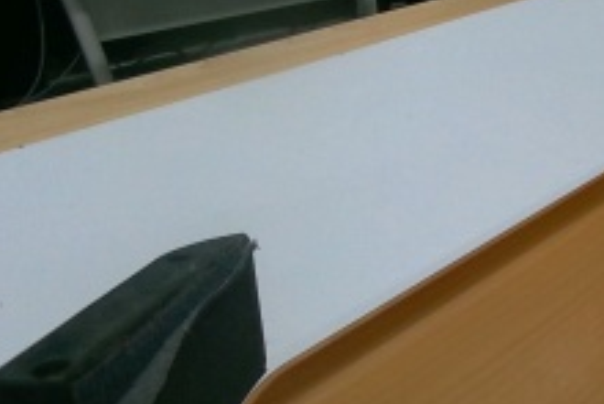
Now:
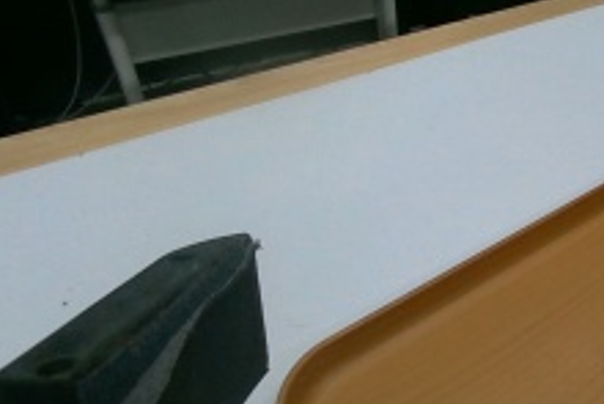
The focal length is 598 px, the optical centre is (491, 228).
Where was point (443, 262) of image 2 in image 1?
[419, 267]
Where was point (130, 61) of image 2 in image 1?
[96, 39]
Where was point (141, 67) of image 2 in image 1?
[108, 45]
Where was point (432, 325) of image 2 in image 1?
[407, 341]
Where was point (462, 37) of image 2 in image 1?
[442, 15]
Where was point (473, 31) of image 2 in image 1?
[453, 9]
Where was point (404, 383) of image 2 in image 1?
out of view
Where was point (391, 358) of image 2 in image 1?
[361, 381]
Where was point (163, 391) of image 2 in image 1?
on the gripper
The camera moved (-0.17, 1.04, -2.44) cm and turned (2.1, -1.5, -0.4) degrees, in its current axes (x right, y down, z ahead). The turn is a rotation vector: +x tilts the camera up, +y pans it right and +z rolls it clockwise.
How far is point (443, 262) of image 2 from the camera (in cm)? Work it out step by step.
Match in image 1: (419, 267)
Lens distortion: small
Corrected for the turn = (419, 267) rotated by (-2.1, 1.5, 0.4) degrees = (434, 288)
Parallax in y = 288 − 262 = 26 px
Pixels from centre = 288 − 228 = 60 px
Depth = (focal length × move down − pixels from centre × move ahead) / parallax = (598 × 1.04 − 60 × (-2.44)) / 26 = (621.92 − (-146.4)) / 26 = 768.32 / 26 = 29.6 cm
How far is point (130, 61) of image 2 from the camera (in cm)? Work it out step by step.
Match in image 1: (96, 39)
Lens distortion: small
Corrected for the turn = (96, 39) rotated by (-2.1, 1.5, 0.4) degrees = (123, 63)
Parallax in x = 123 − 130 = -7 px, too small to triangulate
Estimated depth ≈ 147.1 cm
